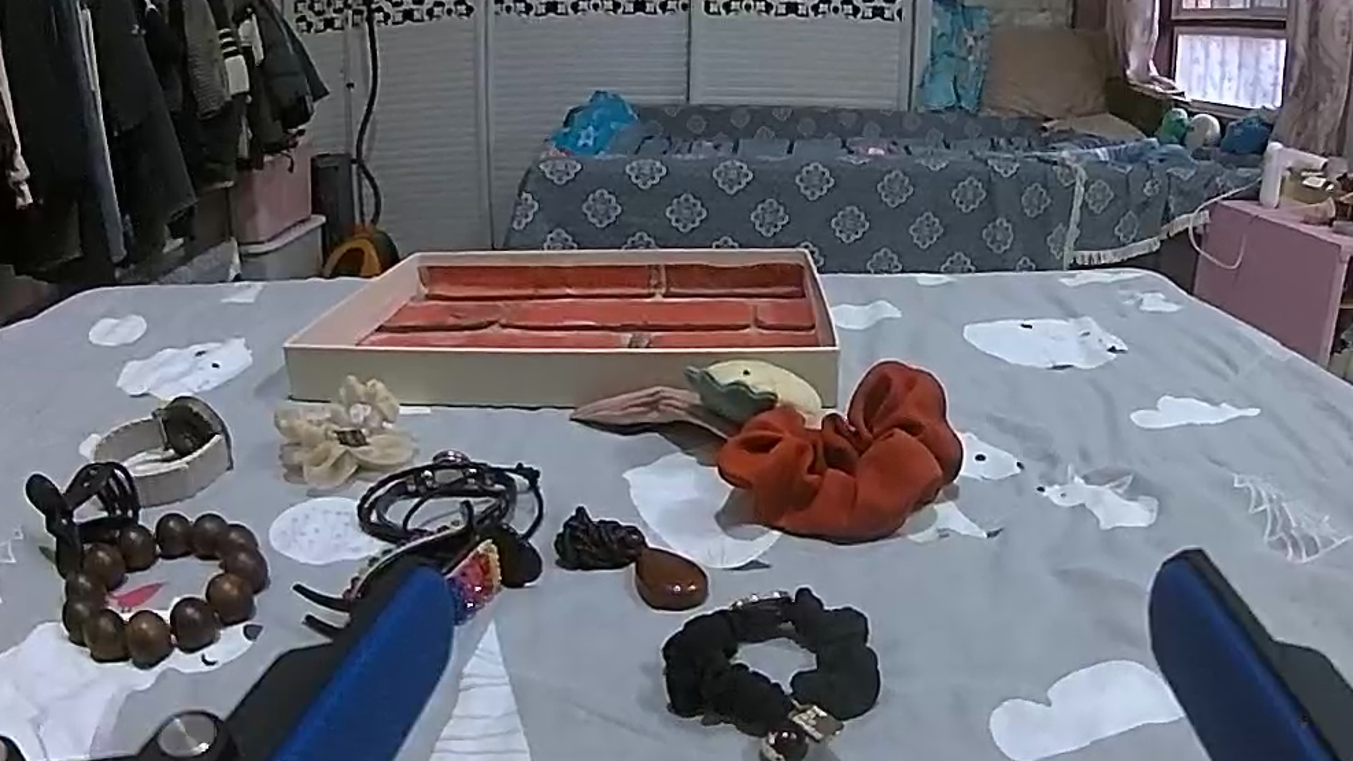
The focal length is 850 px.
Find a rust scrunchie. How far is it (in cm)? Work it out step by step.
Position in the image: (842, 458)
Edges: (746, 506), (949, 423)
Apparent size = √((949 − 746)² + (506 − 423)²) = 219 px
Real size ≈ 9.1 cm
Distance from the camera = focal length × real size ÷ apparent size = 850 × 9.1 ÷ 219 = 35.3 cm
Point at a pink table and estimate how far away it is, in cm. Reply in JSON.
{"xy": [1327, 261], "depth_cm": 157.7}
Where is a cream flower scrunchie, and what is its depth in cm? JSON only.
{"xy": [333, 439], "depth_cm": 36.7}
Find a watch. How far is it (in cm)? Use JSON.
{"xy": [162, 446], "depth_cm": 35.7}
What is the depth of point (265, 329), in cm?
55.8
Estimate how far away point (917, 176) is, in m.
1.864
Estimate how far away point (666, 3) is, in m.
3.563
